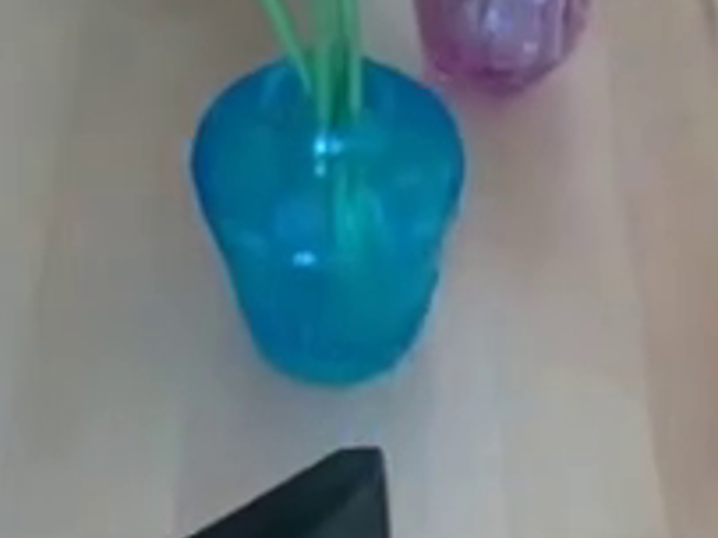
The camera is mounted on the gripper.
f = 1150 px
Estimate depth: the point at (313, 203). A rough figure will do. 29 cm
what is distance between the point at (313, 203) and the point at (206, 178)
A rough figure will do. 3 cm
Between the point at (129, 214) and the point at (362, 302), which is nearer the lens? the point at (362, 302)
